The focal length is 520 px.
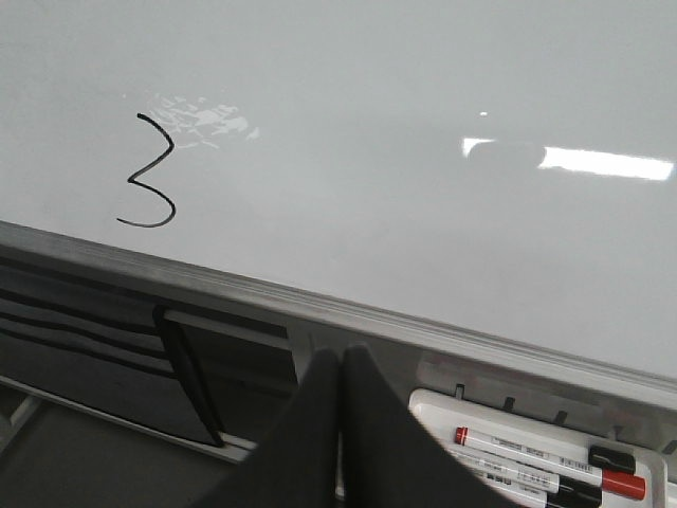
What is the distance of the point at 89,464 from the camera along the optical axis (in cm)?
112.8

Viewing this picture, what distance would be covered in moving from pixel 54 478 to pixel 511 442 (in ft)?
3.509

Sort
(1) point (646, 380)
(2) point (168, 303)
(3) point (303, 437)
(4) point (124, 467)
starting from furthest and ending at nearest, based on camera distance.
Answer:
(4) point (124, 467) → (2) point (168, 303) → (1) point (646, 380) → (3) point (303, 437)

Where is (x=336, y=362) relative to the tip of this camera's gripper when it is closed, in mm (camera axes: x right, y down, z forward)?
(-2, -8, -13)

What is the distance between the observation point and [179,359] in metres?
0.545

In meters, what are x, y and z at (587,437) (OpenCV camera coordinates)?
(0.196, 0.156, 0.419)

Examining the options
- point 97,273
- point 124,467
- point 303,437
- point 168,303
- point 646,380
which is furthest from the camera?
point 124,467

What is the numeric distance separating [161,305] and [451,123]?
33.1 centimetres

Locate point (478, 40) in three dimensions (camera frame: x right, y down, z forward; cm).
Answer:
(7.3, -10.8, 28.0)

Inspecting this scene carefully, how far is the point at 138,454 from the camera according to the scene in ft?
3.727

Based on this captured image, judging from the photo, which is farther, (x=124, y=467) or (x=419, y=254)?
(x=124, y=467)

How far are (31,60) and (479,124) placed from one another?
0.333 metres

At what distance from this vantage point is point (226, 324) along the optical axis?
48.3cm

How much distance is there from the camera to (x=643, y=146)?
26.9 cm

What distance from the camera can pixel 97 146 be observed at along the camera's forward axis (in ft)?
1.263

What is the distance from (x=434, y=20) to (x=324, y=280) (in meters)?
0.172

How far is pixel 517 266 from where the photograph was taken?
1.005 feet

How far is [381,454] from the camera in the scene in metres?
0.073

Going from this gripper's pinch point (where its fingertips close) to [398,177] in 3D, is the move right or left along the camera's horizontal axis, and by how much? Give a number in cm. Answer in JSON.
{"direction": "right", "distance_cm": 3.3}

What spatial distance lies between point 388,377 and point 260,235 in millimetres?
186

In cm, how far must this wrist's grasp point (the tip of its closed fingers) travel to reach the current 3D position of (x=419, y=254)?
21.3

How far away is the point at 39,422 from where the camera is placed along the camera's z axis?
3.884 feet

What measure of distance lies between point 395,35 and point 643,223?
0.557ft

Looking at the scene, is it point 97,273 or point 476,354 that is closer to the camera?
point 476,354

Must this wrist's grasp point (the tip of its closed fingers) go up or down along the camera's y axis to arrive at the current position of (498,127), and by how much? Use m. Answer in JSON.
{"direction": "up", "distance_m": 0.096}

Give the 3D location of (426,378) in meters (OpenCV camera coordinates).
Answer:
(0.071, 0.114, 0.439)
